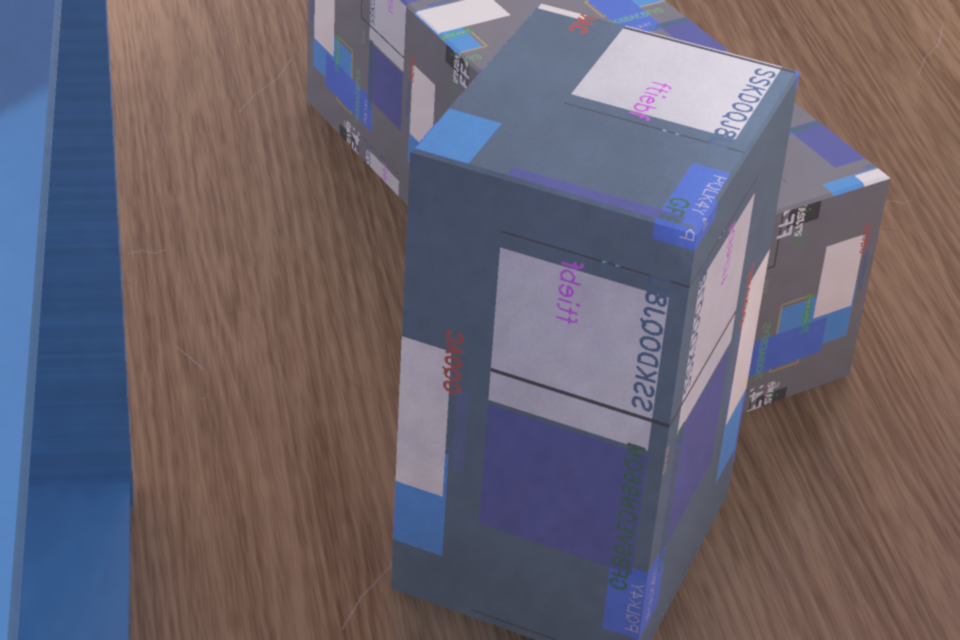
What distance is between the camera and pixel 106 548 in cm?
53.1

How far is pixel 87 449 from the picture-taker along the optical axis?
542mm

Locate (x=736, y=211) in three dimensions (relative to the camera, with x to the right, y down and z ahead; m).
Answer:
(0.056, -0.024, 0.471)

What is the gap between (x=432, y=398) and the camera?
0.494m

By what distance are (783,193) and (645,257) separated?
0.126 m

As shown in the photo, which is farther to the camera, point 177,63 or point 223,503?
point 177,63

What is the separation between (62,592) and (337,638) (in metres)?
0.067

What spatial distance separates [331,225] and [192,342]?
71 mm

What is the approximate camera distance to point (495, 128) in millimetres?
465

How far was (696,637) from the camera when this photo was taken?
530 millimetres

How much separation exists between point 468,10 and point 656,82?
0.157 meters

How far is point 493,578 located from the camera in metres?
0.519

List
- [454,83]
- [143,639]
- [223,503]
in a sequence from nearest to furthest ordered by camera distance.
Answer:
[143,639] < [223,503] < [454,83]

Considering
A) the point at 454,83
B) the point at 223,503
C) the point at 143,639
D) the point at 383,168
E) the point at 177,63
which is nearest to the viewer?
the point at 143,639

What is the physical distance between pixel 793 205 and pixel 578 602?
0.402ft

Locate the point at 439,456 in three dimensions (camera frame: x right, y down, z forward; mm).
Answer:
(-9, 32, 504)

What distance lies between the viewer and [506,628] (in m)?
0.527

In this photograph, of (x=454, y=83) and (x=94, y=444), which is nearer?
(x=94, y=444)

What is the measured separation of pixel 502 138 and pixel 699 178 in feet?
0.142

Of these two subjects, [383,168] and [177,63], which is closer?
[383,168]

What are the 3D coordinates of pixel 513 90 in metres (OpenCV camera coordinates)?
(0.007, -0.051, 0.478)

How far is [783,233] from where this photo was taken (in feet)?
1.847

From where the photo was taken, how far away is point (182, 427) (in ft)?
1.906
